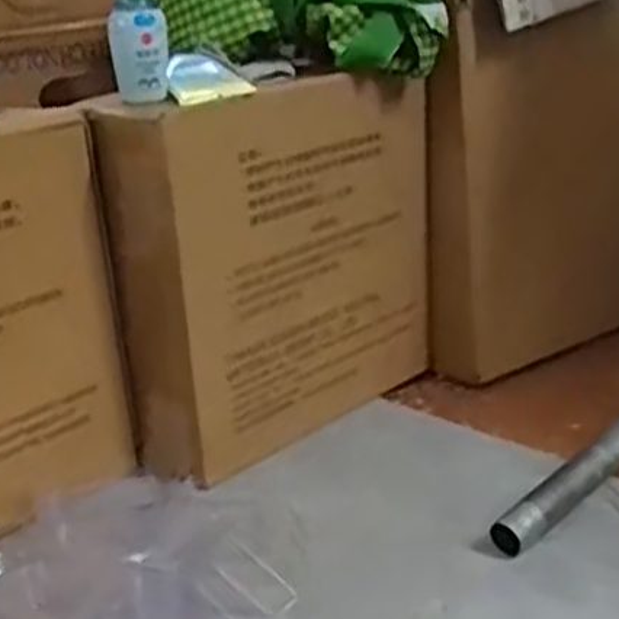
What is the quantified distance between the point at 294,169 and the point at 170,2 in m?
0.177

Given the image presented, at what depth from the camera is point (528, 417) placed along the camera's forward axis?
34.81 inches

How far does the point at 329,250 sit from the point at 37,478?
28.7cm

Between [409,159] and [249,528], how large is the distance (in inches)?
13.72

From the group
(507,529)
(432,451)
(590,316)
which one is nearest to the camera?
(507,529)

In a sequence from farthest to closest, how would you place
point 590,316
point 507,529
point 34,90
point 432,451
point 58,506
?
1. point 590,316
2. point 34,90
3. point 432,451
4. point 58,506
5. point 507,529

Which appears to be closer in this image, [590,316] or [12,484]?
[12,484]

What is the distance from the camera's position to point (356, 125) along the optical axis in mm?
820

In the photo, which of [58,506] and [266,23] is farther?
[266,23]

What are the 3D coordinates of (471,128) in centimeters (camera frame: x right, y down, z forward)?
(13.3, -14.9, 87.5)

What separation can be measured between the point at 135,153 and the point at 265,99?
0.100 metres

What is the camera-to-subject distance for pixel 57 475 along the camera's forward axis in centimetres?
73.3

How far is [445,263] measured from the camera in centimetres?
92.1

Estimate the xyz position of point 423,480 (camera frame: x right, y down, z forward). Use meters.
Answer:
(0.083, 0.125, 0.763)

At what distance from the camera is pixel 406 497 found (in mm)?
740

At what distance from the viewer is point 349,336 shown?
0.865 metres

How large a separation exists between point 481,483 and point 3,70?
0.534 m

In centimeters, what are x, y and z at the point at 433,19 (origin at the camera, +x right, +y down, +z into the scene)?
(9.2, -21.6, 79.1)

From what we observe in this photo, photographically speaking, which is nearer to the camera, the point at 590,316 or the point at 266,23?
the point at 266,23

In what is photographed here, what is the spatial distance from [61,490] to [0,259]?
0.175m

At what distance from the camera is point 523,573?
0.640m

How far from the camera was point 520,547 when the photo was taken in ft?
2.147

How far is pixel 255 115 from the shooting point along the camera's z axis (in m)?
0.733
